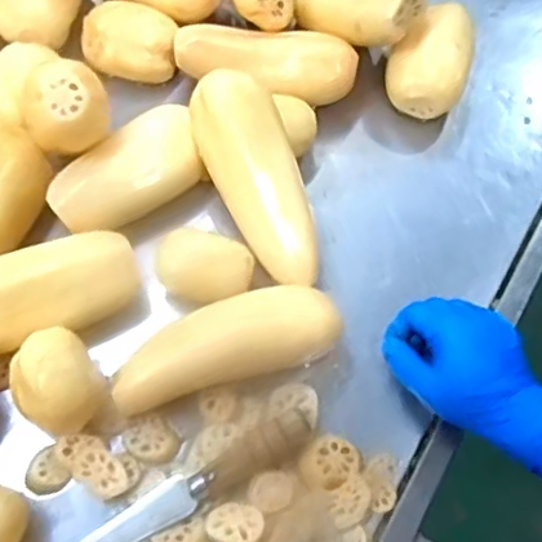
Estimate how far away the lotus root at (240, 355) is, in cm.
59.0
